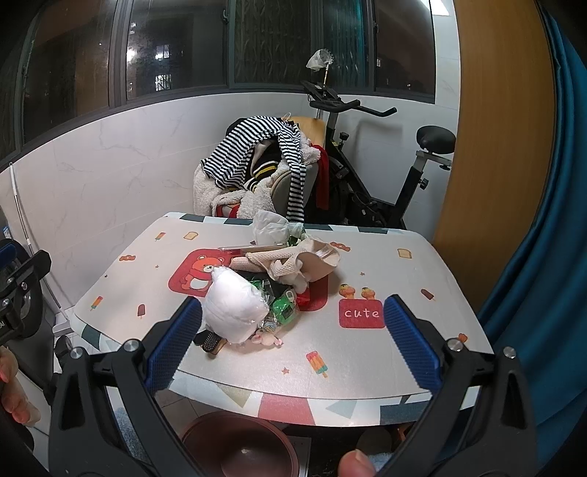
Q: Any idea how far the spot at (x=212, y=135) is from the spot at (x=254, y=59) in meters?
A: 0.734 m
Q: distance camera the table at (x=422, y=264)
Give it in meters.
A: 0.546 m
